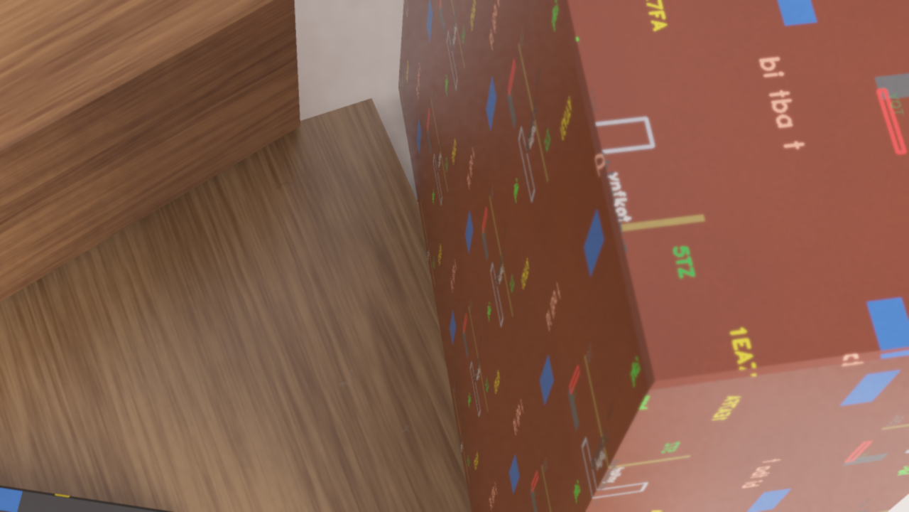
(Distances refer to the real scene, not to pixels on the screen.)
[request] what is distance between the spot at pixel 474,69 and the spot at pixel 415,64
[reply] Roughly 9.6 centimetres.
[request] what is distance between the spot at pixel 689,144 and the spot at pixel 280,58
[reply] Roughly 20.9 centimetres.
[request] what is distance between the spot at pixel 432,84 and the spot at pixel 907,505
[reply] Roughly 16.7 centimetres.
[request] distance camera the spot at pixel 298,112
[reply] Close to 43.1 centimetres.
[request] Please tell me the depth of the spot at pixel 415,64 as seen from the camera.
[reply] The depth is 39.8 centimetres.
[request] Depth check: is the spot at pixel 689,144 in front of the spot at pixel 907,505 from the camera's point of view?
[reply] yes
